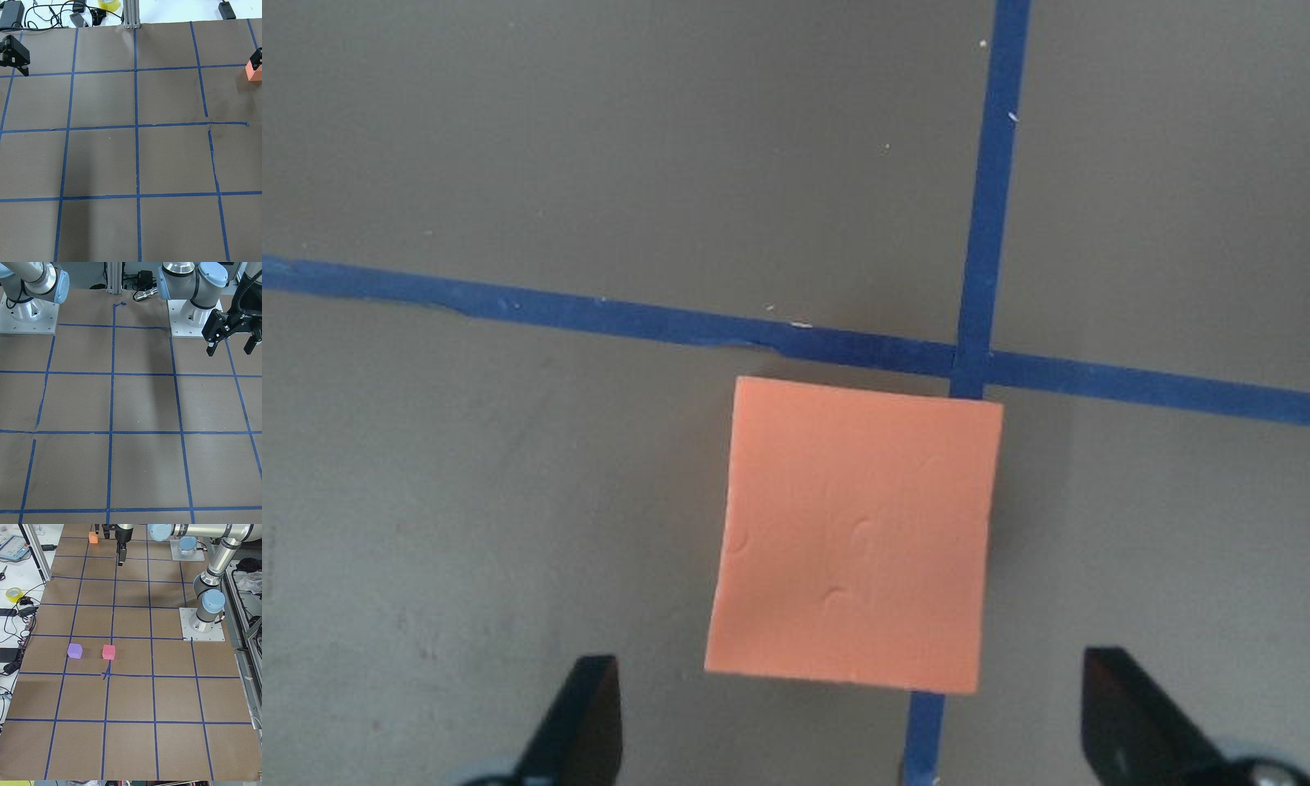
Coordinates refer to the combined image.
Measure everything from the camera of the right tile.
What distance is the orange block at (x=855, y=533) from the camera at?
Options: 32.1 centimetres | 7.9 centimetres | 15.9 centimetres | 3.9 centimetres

15.9 centimetres

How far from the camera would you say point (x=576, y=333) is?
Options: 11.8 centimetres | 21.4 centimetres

21.4 centimetres

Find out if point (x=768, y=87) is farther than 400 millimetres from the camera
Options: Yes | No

No

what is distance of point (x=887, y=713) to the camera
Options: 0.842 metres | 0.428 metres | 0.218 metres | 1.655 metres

0.218 metres

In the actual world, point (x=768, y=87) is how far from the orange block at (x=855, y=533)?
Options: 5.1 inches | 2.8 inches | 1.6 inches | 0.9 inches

5.1 inches

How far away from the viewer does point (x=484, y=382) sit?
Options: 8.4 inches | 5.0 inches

8.4 inches

